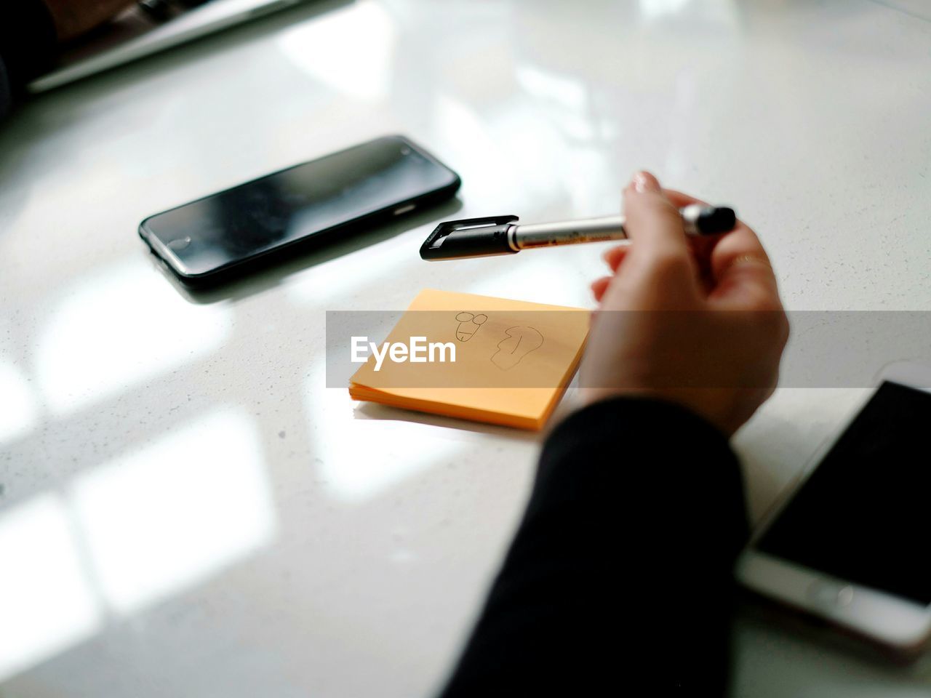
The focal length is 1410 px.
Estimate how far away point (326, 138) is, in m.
0.705
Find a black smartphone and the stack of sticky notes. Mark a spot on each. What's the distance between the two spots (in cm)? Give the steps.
Black smartphone: pixel (298, 209), depth: about 62.9 cm
Stack of sticky notes: pixel (476, 358), depth: about 53.3 cm
Offset in the image plane: about 10.3 cm
Depth offset = 62.9 - 53.3 = 9.6 cm
Straight-line distance = sqrt(offset in the image plane^2 + depth offset^2) = sqrt(10.3^2 + 9.6^2) = 14.1 cm
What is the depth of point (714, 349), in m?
0.469
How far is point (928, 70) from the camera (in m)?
0.701
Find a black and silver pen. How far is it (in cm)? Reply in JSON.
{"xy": [554, 232], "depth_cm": 53.1}
